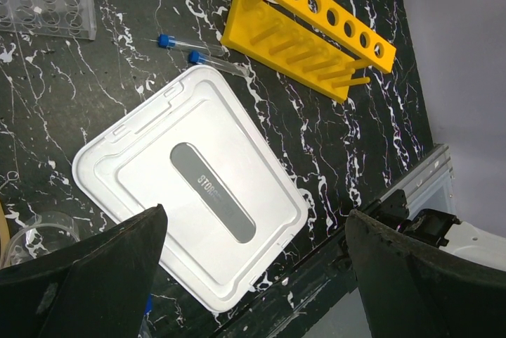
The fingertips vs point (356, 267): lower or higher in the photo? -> higher
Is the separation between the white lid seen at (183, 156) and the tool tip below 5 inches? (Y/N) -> N
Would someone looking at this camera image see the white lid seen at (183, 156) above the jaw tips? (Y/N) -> Y
